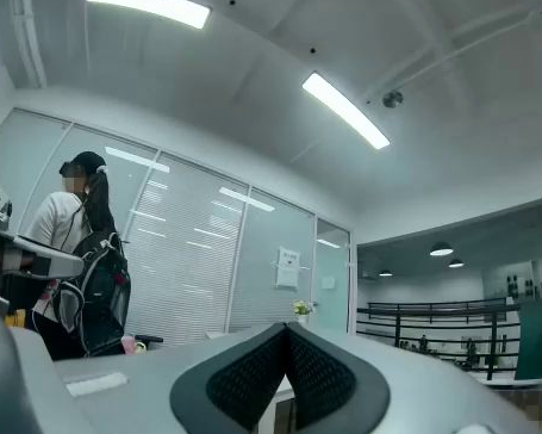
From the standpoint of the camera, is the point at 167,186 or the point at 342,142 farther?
the point at 342,142

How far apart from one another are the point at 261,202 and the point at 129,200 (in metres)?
1.384

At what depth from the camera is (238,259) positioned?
72.14 inches

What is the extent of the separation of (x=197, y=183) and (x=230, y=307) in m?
1.299

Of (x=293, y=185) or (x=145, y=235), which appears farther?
(x=293, y=185)

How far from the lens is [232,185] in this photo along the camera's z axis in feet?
6.717

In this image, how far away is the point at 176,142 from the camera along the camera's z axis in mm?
1841

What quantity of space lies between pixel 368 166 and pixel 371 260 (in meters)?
4.096

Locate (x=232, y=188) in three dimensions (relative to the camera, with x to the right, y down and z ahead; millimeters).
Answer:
(-431, -318, 2039)

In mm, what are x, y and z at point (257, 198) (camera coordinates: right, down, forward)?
(-158, -222, 2168)

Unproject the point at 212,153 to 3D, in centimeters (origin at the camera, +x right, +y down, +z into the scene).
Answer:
(-67.4, -73.8, 202.6)

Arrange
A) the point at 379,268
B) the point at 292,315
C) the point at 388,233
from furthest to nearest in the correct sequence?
the point at 379,268
the point at 388,233
the point at 292,315

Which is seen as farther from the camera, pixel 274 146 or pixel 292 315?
pixel 274 146

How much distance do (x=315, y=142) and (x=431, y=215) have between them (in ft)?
6.279

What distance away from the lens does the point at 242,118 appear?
2383 mm

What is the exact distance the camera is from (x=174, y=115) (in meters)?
1.903

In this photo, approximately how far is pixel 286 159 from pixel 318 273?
1715 mm

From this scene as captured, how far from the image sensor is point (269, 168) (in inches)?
94.04

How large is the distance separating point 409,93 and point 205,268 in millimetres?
3157

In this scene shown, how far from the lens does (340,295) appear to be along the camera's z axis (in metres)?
2.530

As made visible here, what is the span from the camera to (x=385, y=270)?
581.5 cm

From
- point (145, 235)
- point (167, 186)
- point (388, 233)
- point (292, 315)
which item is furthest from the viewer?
point (388, 233)

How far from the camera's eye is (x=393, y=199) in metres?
2.574
